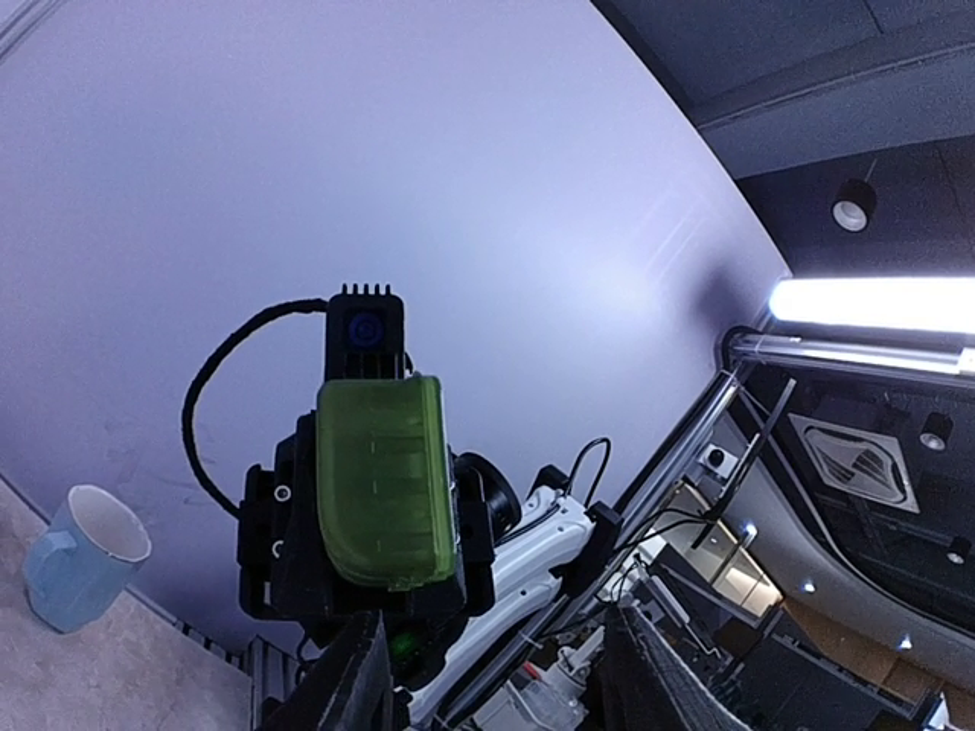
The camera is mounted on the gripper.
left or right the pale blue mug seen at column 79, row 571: Left
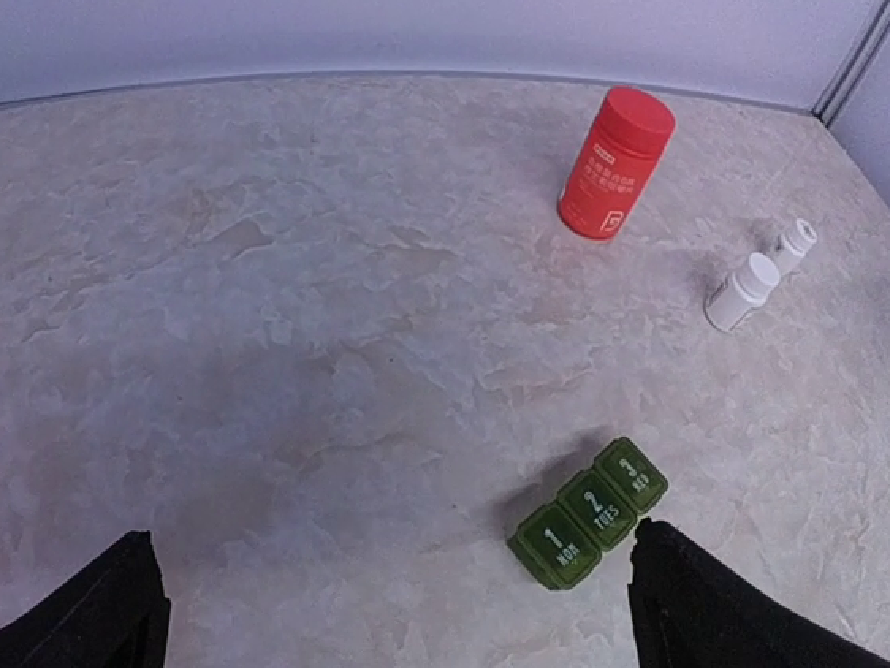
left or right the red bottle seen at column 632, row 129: Right
